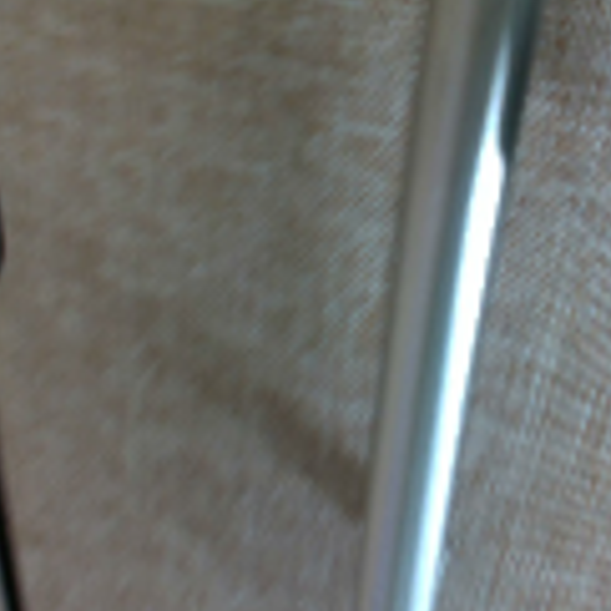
Depth reading at the spot at pixel [290, 300]?
Answer:
0.116 m.
Tell me the distance between the camera and the spot at pixel [209, 133].
Answer:
0.111 m.
i need the depth for the spot at pixel [113, 113]
Answer:
0.116 m.
Estimate, in the real 3D scene, the distance from the spot at pixel [209, 133] to the spot at pixel [290, 300].
Answer:
0.027 m.
What's the distance from my viewpoint to the spot at pixel [355, 229]?
Answer:
0.107 m.
